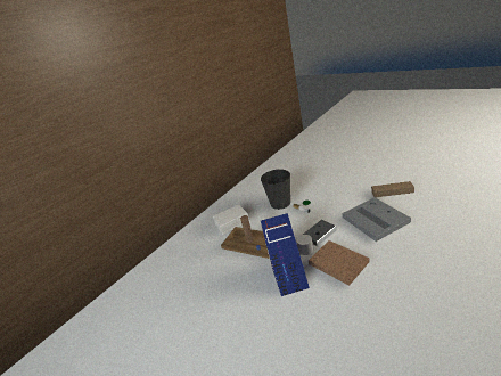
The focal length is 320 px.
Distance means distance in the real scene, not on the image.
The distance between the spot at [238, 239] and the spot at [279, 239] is 14.7 centimetres.
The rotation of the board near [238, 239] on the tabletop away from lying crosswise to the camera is 28 deg.
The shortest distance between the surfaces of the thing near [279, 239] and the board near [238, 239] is 0.9 centimetres.
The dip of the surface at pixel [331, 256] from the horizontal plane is 0 deg.
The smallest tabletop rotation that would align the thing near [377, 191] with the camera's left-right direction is 6 deg.
